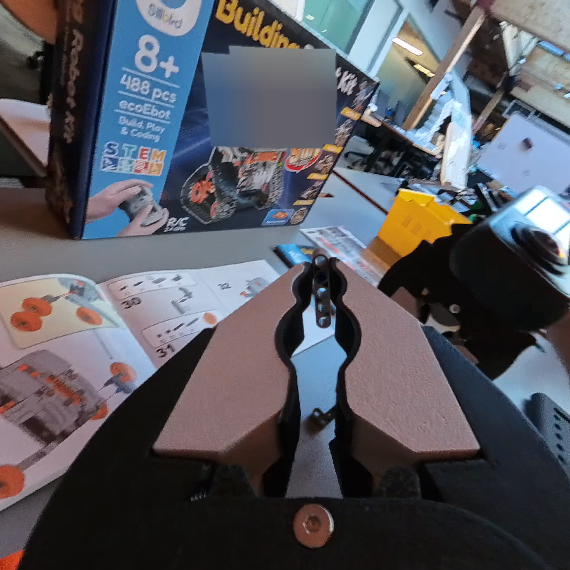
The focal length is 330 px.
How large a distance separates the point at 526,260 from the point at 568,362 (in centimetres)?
22.6

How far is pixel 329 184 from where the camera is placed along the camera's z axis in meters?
0.803

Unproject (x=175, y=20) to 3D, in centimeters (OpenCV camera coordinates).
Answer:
(-6.9, -17.4, 23.4)

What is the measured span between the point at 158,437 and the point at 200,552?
26mm

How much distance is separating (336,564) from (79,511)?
0.044 meters

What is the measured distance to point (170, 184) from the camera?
322mm

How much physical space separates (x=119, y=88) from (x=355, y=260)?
373 mm

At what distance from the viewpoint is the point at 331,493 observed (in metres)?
0.217

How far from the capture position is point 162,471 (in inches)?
2.50

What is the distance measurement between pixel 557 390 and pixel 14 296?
0.691 m

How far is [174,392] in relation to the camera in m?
0.079

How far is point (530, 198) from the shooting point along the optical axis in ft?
0.507

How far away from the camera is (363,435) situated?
67 mm

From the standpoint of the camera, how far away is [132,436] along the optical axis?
71 millimetres

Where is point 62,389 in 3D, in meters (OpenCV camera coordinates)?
(-0.116, 0.056, 0.194)

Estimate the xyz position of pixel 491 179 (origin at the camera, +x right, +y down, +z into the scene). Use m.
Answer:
(2.288, -1.157, 3.411)

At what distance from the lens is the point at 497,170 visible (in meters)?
3.347
